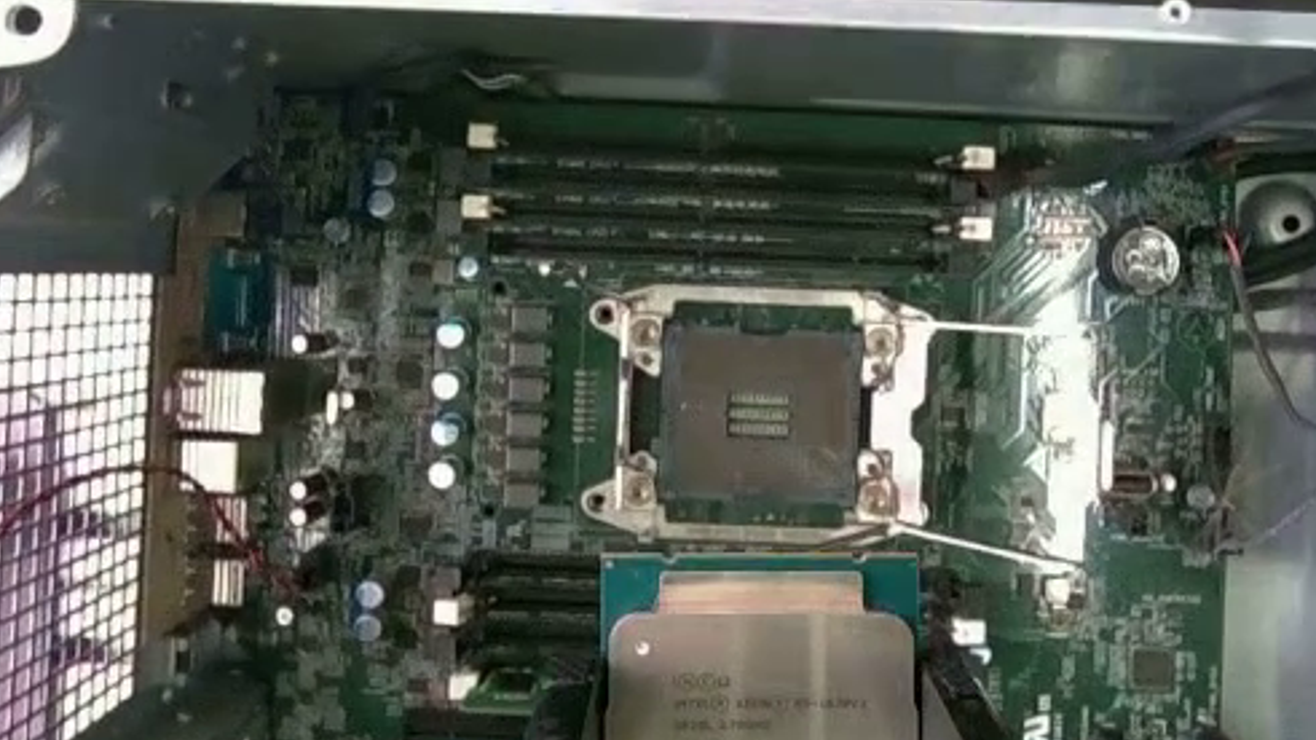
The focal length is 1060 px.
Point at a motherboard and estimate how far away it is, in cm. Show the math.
Location: (566, 336)
Opposite edges: (257, 441), (1227, 447)
Apparent size = √((1227 − 257)² + (447 − 441)²) = 970 px
Actual size ≈ 28.6 cm
Depth = focal length × actual size ÷ apparent size = 1060 × 28.6 ÷ 970 = 31.3 cm
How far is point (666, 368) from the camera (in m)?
0.314
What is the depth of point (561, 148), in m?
0.315
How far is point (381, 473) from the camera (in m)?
0.316
